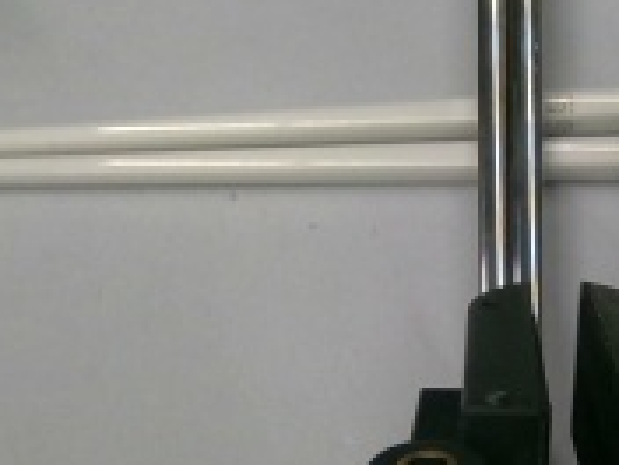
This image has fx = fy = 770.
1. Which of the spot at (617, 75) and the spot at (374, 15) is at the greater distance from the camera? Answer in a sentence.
Out of the spot at (617, 75) and the spot at (374, 15), the one further from the camera is the spot at (374, 15).
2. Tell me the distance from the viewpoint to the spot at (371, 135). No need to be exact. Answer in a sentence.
The range from the camera to the spot at (371, 135) is 16 centimeters.
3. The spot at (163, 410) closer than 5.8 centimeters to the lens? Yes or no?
no
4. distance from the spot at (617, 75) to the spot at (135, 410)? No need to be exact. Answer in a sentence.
The actual distance between the spot at (617, 75) and the spot at (135, 410) is close to 11 centimeters.
